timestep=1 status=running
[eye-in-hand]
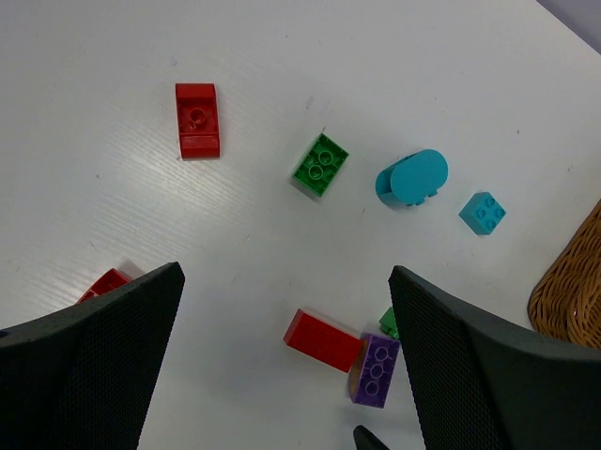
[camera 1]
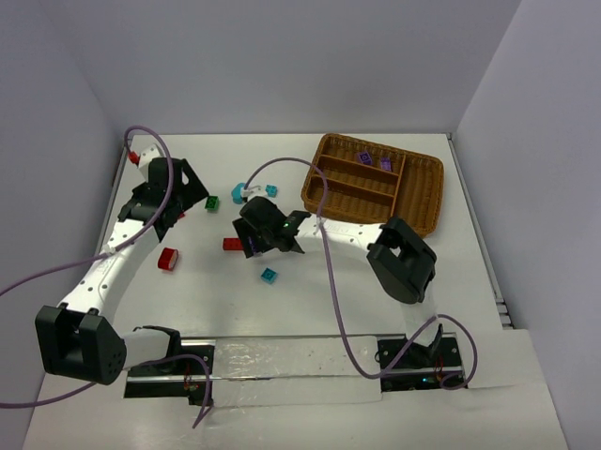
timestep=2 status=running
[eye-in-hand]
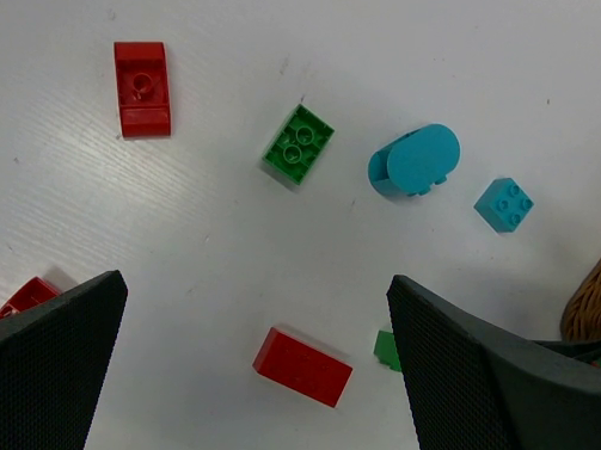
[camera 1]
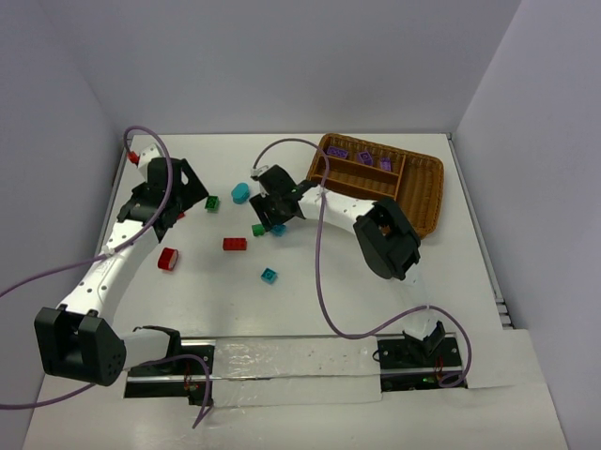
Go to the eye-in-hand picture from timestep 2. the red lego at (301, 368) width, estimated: 3 centimeters
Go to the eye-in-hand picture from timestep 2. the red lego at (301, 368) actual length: 6 centimeters
